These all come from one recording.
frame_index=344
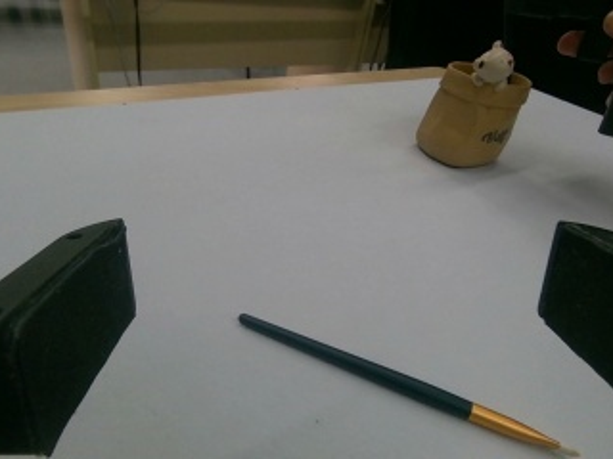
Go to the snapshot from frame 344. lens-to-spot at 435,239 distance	0.287 m
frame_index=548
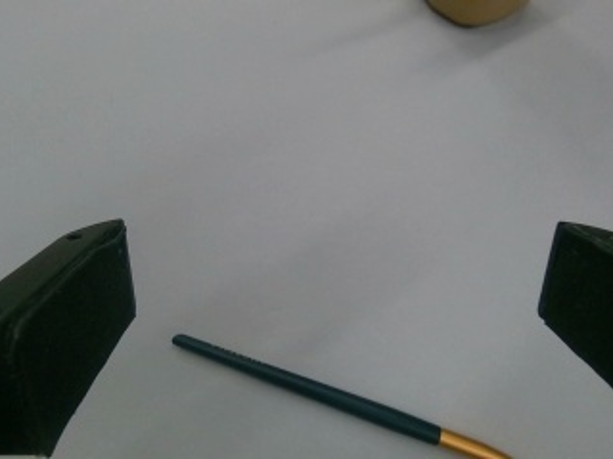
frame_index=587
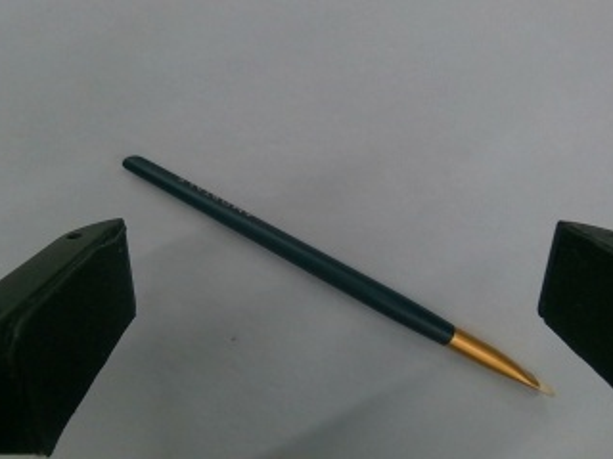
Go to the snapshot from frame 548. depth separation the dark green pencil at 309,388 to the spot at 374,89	0.085 m
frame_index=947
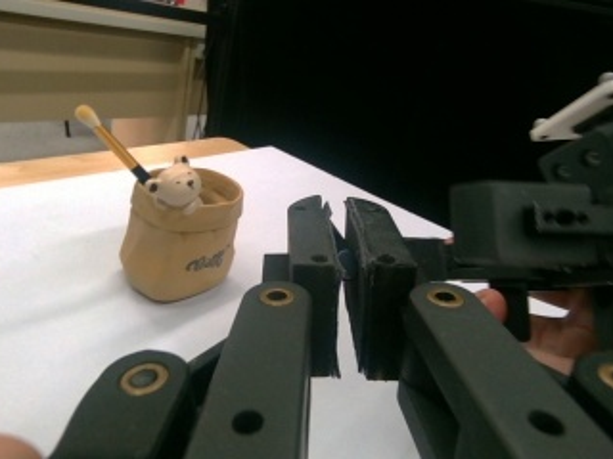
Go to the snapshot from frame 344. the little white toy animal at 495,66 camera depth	0.327 m
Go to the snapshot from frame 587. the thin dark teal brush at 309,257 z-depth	0.124 m
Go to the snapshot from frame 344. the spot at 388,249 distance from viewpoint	0.271 m
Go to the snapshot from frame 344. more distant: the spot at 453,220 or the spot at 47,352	the spot at 453,220
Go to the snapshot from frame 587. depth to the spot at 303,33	0.127 m
